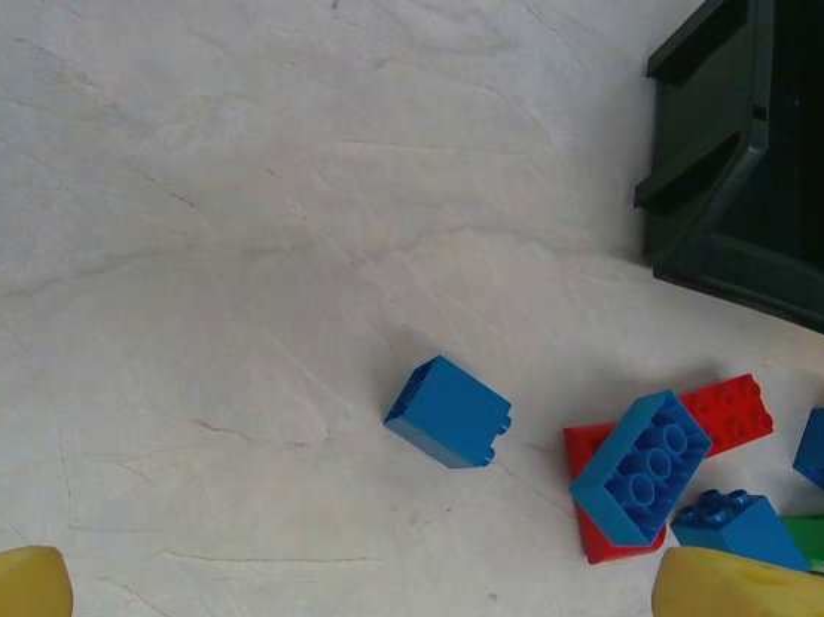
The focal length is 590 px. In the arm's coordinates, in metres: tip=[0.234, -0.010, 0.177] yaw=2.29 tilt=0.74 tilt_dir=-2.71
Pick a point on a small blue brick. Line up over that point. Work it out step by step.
Small blue brick: pixel (446, 412)
Going straight down, the gripper lands at: (265, 536)
Gap right in the picture ≈ 0.069 m
Gap up in the picture ≈ 0.049 m
Picture right, in the arm's axes = (cos(yaw), sin(yaw)) = (cos(2.29), sin(2.29)) = (-0.659, 0.752)
Picture up, in the arm's axes = (-sin(yaw), cos(yaw)) = (-0.752, -0.659)
Move = gap right · picture right + gap up · picture up = 0.069 · (-0.659, 0.752) + 0.049 · (-0.752, -0.659) = (-0.082, 0.020) m
New position = tip + move = (0.234, -0.010) + (-0.082, 0.020) = (0.152, 0.010) m
Distance to move = √((-0.082)² + 0.020²) = 0.084 m
Lined up to begin with (within 0.02 m)? 0.084 ≥ 0.02, so no
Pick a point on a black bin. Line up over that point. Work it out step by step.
Black bin: pixel (731, 88)
Going straight down, the gripper lands at: (265, 536)
Gap right in the picture ≈ 0.199 m
Gap up in the picture ≈ 0.195 m
Picture right, in the arm's axes = (cos(yaw), sin(yaw)) = (cos(2.29), sin(2.29)) = (-0.659, 0.752)
Picture up, in the arm's axes = (-sin(yaw), cos(yaw)) = (-0.752, -0.659)
Move = gap right · picture right + gap up · picture up = 0.199 · (-0.659, 0.752) + 0.195 · (-0.752, -0.659) = (-0.278, 0.021) m
New position = tip + move = (0.234, -0.010) + (-0.278, 0.021) = (-0.044, 0.011) m
Distance to move = √((-0.278)² + 0.021²) = 0.279 m
Lined up to begin with (within 0.02 m)? 0.279 ≥ 0.02, so no
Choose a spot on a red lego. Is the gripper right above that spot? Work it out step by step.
Red lego: pixel (731, 412)
Going straight down, the gripper lands at: (265, 536)
Gap right in the picture ≈ 0.225 m
Gap up in the picture ≈ 0.055 m
Picture right, in the arm's axes = (cos(yaw), sin(yaw)) = (cos(2.29), sin(2.29)) = (-0.659, 0.752)
Picture up, in the arm's axes = (-sin(yaw), cos(yaw)) = (-0.752, -0.659)
Move = gap right · picture right + gap up · picture up = 0.225 · (-0.659, 0.752) + 0.055 · (-0.752, -0.659) = (-0.190, 0.133) m
New position = tip + move = (0.234, -0.010) + (-0.190, 0.133) = (0.044, 0.123) m
Distance to move = √((-0.190)² + 0.133²) = 0.232 m
Lined up (within 0.02 m)? 0.232 ≥ 0.02, so no
